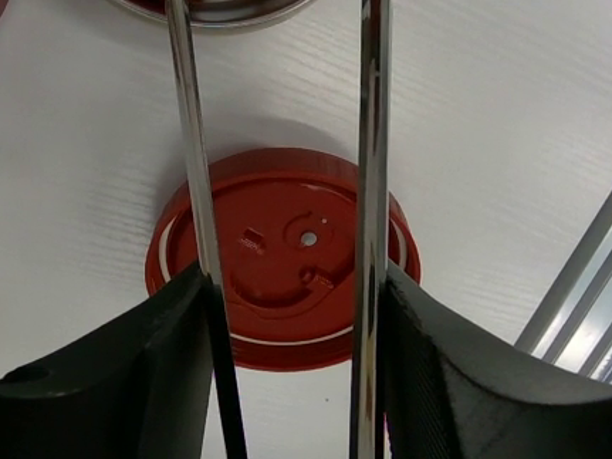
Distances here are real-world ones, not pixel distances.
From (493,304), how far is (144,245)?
0.188 metres

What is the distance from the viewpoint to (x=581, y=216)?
293 mm

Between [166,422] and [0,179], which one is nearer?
[166,422]

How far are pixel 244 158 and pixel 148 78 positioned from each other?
2.04 inches

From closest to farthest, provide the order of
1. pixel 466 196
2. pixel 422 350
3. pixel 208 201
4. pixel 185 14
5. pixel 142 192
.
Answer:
pixel 422 350
pixel 185 14
pixel 208 201
pixel 142 192
pixel 466 196

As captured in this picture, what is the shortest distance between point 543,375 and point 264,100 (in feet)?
0.597

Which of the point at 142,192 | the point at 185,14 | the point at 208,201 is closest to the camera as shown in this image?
the point at 185,14

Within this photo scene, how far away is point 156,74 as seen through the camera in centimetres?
22.0

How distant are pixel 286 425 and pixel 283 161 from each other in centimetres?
17.3

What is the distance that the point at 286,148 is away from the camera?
0.723ft

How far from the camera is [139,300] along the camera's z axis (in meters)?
0.266

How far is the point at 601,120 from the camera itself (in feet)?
0.883

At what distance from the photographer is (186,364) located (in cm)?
10.8

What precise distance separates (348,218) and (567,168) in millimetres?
125

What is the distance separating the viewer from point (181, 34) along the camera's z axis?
19.6 cm

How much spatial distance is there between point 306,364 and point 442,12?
17.3 centimetres

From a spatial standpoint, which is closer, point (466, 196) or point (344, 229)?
point (344, 229)

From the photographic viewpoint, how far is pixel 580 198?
0.288 metres

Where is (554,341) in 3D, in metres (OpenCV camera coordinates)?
(0.144, 0.065, 0.329)

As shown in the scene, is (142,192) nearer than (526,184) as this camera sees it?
Yes

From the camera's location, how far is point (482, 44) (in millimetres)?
241

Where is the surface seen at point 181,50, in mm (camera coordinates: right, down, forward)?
(-48, -69, 208)

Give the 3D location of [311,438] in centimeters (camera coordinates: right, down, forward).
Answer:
(0.3, 12.1, 32.8)
